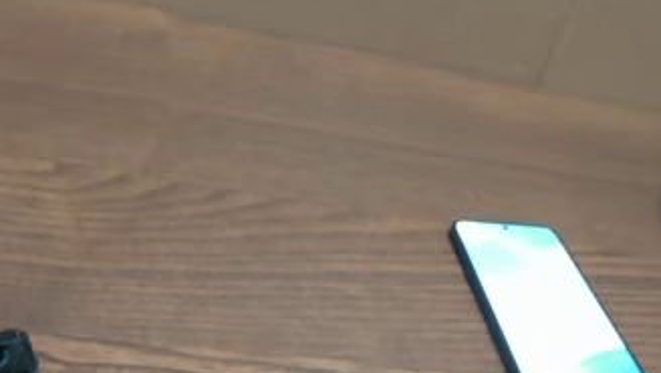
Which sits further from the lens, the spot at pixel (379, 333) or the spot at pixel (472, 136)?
the spot at pixel (472, 136)

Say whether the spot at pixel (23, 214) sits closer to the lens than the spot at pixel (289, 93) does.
yep

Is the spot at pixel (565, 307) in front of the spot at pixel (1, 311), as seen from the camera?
nope

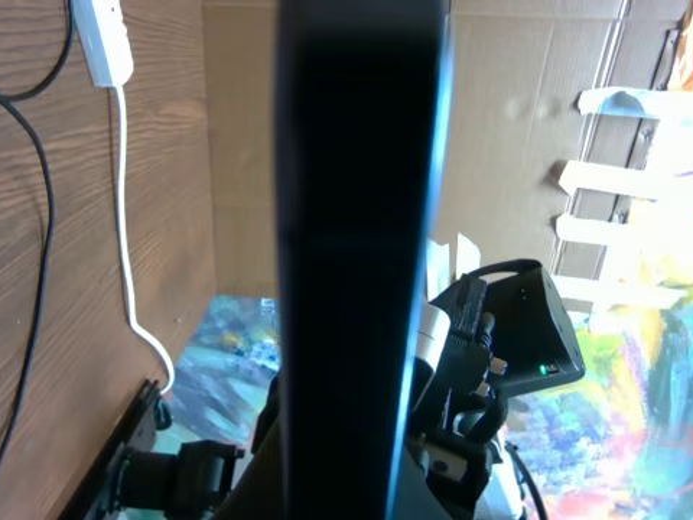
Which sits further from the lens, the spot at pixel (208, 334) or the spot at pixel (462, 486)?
the spot at pixel (208, 334)

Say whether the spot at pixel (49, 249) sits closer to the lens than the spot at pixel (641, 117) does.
yep

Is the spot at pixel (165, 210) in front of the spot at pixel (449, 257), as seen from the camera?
yep

